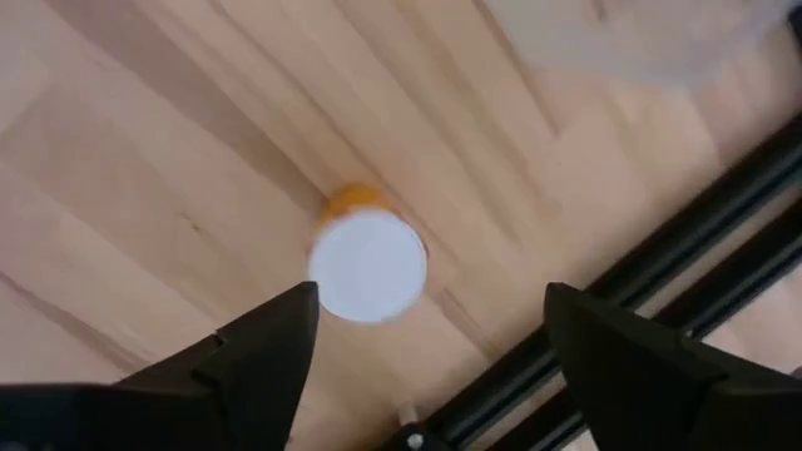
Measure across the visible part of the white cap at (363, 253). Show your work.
Real span ≈ 4.5 cm
Edges: (346, 215), (391, 317)
Span in the image = sqrt((391 - 346)^2 + (317 - 215)^2) = 111 px
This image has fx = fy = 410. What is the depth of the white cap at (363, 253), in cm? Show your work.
Depth = focal length * real span / span in the image = 410 * 4.5 / 111 = 16.6 cm
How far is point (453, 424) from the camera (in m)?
0.26
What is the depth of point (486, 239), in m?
0.24
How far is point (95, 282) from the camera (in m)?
0.21
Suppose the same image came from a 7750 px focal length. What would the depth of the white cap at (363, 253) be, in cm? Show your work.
Depth = focal length * real span / span in the image = 7750 * 4.5 / 111 = 314.2 cm
